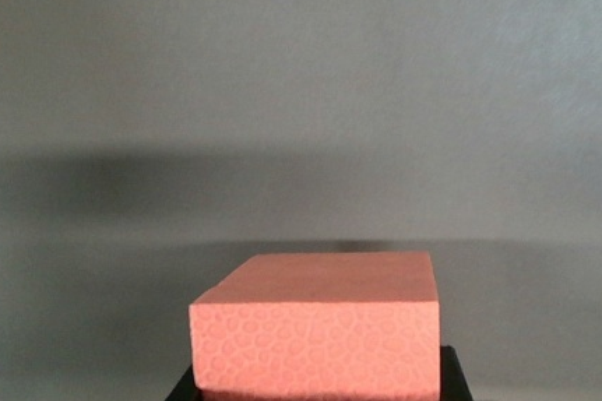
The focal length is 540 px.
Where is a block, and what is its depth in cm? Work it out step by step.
Location: (314, 344)
Opposite edges: (196, 377), (439, 377)
Span in pixels = 439 − 196 = 243 px
Physical span ≈ 5.9 cm
Distance from the camera = focal length × physical span / span in pixels = 540 × 5.9 / 243 = 13.1 cm
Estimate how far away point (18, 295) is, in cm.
24.2
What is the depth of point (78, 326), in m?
0.242
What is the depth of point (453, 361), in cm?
14.4
